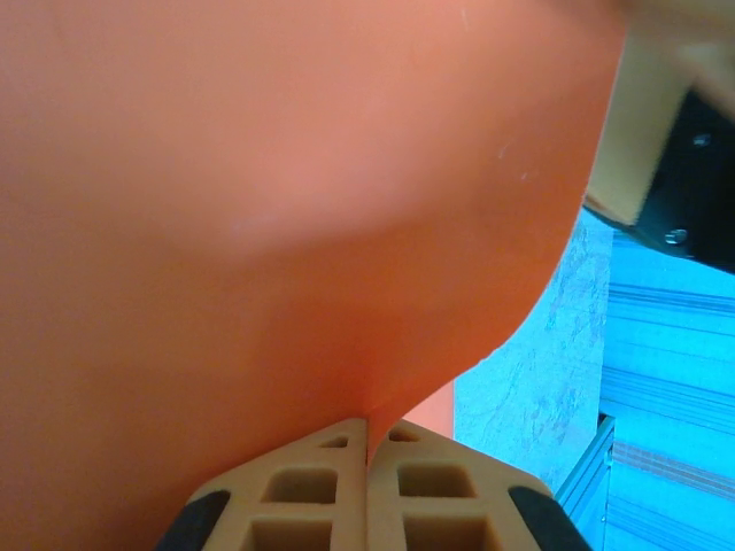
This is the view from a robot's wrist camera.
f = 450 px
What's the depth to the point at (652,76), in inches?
4.3 inches
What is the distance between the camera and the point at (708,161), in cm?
11.8 centimeters
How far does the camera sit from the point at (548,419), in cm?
40.5 centimeters
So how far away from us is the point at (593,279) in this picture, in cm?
45.3 centimeters
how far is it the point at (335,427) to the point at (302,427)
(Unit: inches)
0.4 inches
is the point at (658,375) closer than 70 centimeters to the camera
yes
